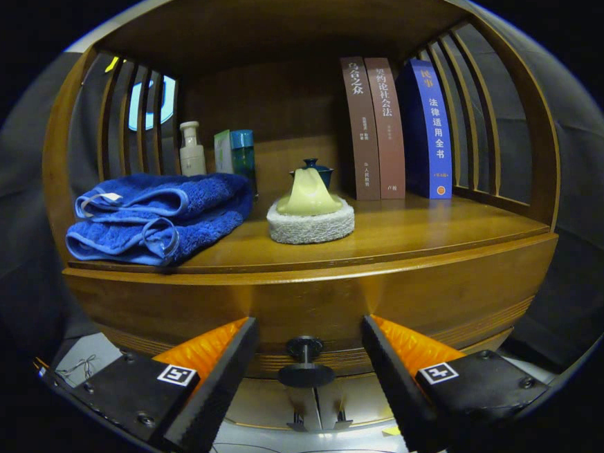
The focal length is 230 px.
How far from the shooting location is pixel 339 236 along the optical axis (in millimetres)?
169

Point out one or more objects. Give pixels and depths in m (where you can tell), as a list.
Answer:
- small dark round knob (304,360)
- pump bottle (192,151): 0.334 m
- teal box (236,153): 0.335 m
- folded blue towel (159,216)
- dark small pot (326,175)

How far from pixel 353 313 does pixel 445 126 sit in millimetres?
313

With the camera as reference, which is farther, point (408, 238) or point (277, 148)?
point (277, 148)

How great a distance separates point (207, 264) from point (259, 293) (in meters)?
0.046

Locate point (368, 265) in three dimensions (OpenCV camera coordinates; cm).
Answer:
(4.0, 2.7, 13.1)

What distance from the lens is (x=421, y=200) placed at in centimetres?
28.1

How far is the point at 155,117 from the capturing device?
0.316 m

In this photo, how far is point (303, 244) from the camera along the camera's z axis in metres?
0.167

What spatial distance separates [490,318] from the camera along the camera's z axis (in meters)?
0.129

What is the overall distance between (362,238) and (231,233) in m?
0.121

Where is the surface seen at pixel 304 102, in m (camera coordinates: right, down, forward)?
(0.003, -0.298, 0.406)

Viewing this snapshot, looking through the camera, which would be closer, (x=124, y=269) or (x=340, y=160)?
(x=124, y=269)

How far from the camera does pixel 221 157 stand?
35.0 cm

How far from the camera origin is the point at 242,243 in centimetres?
18.2

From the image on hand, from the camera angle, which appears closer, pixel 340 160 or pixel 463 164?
pixel 463 164

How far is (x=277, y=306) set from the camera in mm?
126

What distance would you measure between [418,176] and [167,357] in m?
0.380
